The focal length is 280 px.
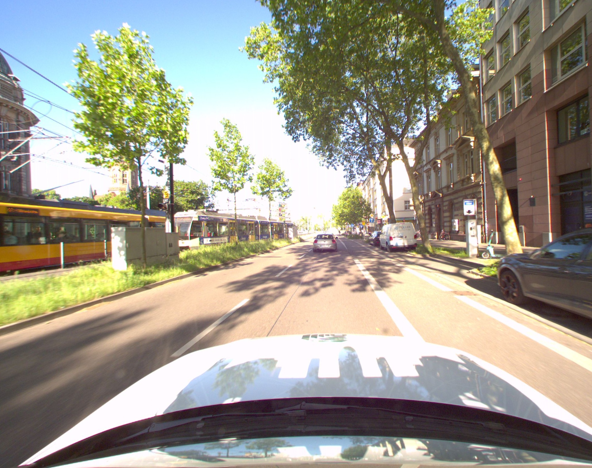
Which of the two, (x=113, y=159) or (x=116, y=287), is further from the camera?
(x=113, y=159)

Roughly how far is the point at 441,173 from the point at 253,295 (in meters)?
29.0

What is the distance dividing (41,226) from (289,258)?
1347 centimetres

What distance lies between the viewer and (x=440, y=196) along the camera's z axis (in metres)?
29.1

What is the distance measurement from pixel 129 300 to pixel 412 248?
15463 millimetres

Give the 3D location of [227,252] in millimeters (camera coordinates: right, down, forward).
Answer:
(-3702, 976, 15491)

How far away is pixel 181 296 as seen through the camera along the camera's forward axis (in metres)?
6.90

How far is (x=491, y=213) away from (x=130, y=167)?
22392mm

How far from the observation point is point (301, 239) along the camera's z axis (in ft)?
137

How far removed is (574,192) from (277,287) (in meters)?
16.2

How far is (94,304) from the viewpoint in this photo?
6383 millimetres

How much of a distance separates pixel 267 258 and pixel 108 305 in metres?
9.96

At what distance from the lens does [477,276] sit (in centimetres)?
782

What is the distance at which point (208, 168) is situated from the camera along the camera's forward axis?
18.7 metres

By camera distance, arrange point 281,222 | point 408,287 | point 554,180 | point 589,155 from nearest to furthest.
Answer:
1. point 408,287
2. point 589,155
3. point 554,180
4. point 281,222

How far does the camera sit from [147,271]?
10234 millimetres

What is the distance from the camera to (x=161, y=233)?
42.7ft

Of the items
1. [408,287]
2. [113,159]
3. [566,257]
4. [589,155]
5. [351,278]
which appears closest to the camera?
[566,257]

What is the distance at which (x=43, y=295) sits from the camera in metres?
6.23

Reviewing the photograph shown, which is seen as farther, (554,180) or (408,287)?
(554,180)

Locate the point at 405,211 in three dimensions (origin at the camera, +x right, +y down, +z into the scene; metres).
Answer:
(21.24, -4.18, 51.45)

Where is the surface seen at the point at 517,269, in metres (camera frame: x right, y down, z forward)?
(4.24, 0.67, 4.90)

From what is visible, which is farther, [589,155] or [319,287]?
[589,155]
